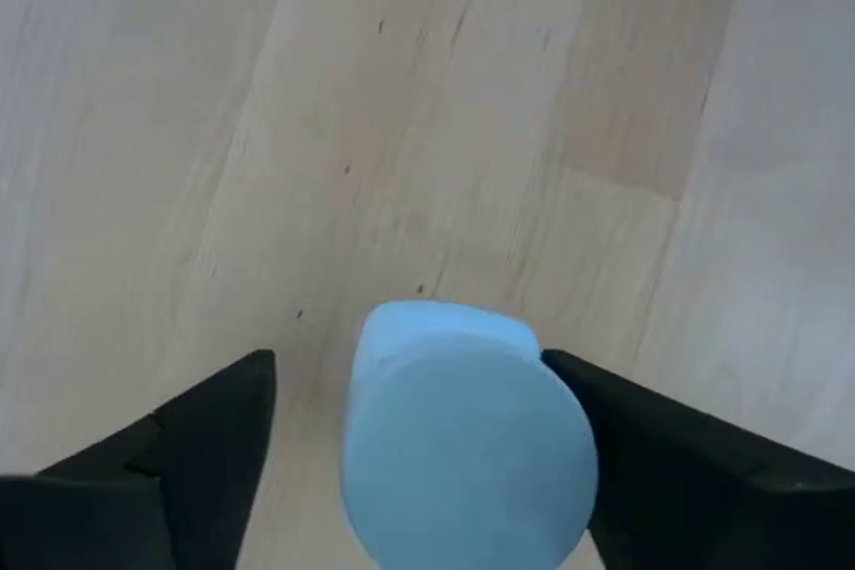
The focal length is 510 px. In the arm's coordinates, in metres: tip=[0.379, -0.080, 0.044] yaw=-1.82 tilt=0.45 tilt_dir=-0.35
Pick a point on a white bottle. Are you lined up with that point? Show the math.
White bottle: at (471, 448)
Going straight down, the gripper lands at: (405, 378)
Offset right in the image ~ 0.004 m
Offset up in the image ~ -0.007 m
Image right, in the arm's axes = (cos(yaw), sin(yaw)) = (cos(-1.82), sin(-1.82)) = (-0.247, -0.969)
Image up, in the arm's axes = (-sin(yaw), cos(yaw)) = (0.969, -0.247)
Move = offset right * image right + offset up * image up = 0.004 * (-0.247, -0.969) + (-0.007) * (0.969, -0.247) = (-0.008, -0.002) m
Target = tip + move = (0.379, -0.080) + (-0.008, -0.002) = (0.371, -0.082) m
Length of the move = sqrt((-0.008)**2 + (-0.002)**2) = 0.008 m
Lined up (within 0.02 m)? 0.008 < 0.02, so yes
